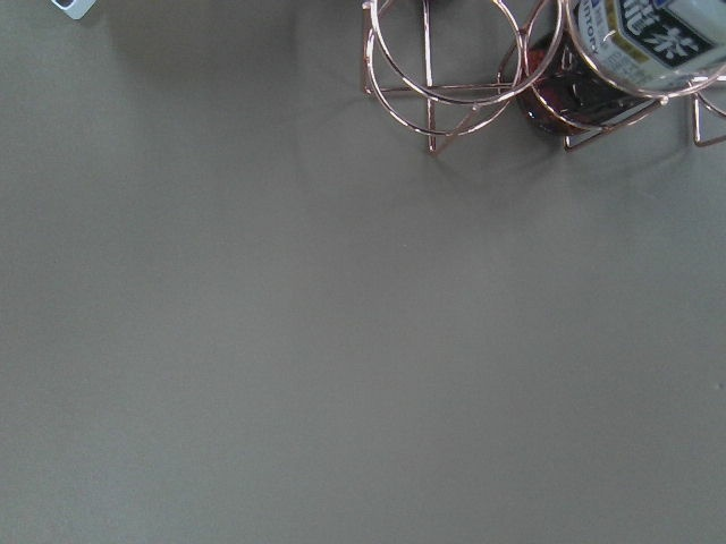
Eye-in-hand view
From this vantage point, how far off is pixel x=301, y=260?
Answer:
That's 13.6 in.
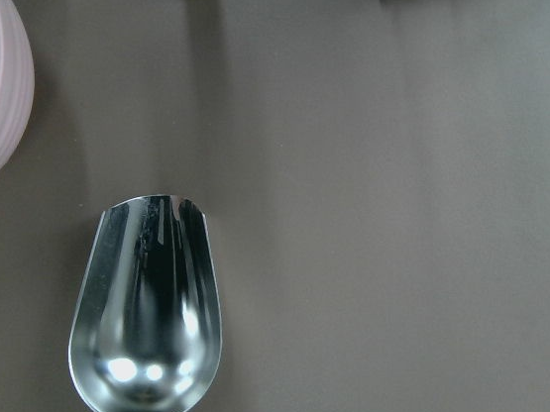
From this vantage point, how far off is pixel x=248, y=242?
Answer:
That's 13.3 in.
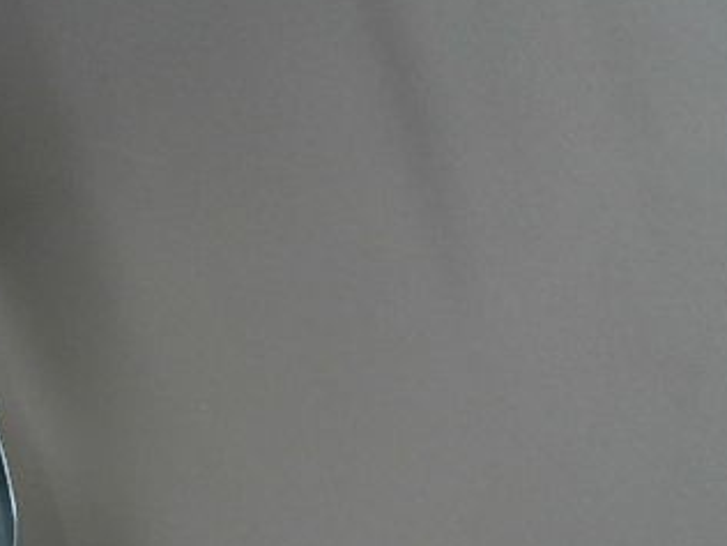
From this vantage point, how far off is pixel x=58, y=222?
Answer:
That's 14.2 in.
